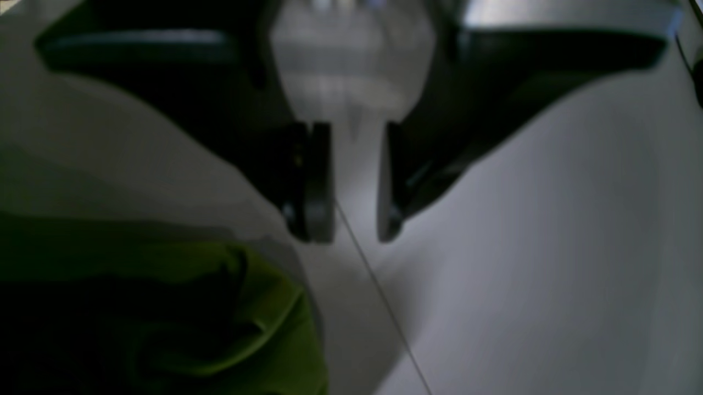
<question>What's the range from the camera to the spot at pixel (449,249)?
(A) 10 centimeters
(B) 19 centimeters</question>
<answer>B</answer>
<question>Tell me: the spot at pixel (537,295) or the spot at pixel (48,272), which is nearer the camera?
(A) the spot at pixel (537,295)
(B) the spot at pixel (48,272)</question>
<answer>B</answer>
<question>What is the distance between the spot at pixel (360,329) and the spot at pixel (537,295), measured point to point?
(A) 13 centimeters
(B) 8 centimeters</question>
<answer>A</answer>
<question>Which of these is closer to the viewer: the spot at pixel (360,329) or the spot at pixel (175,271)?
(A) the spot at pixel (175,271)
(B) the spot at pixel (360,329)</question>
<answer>A</answer>
